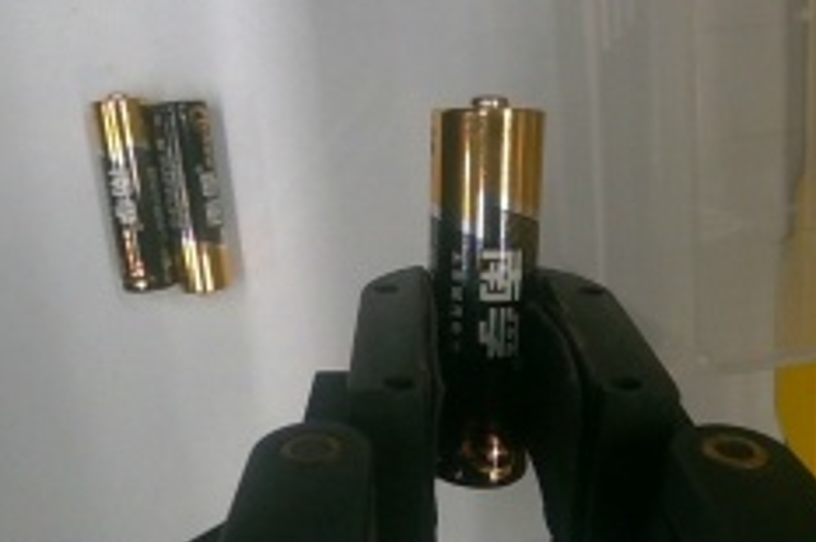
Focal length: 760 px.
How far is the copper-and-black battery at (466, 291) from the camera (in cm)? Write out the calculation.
Real size ≈ 1.1 cm
Endpoints: (436, 291), (523, 291)
Size in the image = 523 - 436 = 87 px
Distance = focal length · real size / size in the image = 760 · 1.1 / 87 = 9.6 cm
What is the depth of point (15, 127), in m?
0.195
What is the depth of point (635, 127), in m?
0.216
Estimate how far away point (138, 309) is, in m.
0.211
